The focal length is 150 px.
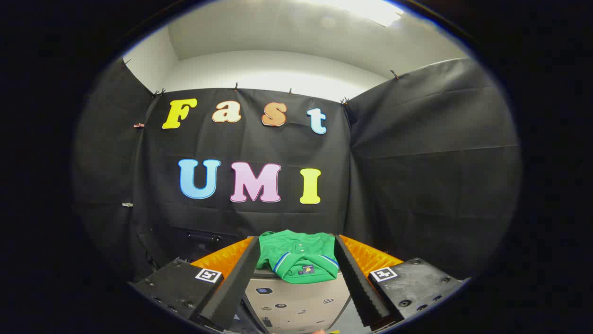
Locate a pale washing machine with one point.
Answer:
(295, 304)

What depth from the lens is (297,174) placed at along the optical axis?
1.141 metres

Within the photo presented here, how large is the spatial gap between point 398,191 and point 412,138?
1.263ft

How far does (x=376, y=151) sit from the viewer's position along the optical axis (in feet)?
3.313

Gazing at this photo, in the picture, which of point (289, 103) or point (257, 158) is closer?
point (257, 158)

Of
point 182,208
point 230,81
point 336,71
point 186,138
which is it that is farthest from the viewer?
point 336,71

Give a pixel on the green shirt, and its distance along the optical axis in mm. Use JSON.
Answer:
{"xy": [300, 257], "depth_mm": 349}

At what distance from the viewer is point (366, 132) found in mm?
1120

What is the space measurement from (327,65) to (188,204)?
7.375 ft

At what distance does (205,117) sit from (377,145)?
4.334 ft

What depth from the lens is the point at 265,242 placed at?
0.459 meters

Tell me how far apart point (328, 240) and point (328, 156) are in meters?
0.847

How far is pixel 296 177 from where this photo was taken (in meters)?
1.135

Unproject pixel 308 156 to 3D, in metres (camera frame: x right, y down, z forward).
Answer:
(0.092, -0.092, 1.186)

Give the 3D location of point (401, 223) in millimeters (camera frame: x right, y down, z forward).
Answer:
(635, 384, 723)

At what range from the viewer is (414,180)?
0.700m

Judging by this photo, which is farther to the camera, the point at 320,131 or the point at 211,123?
the point at 320,131

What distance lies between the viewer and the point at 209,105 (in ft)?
3.385

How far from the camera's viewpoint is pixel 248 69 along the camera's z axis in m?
1.227
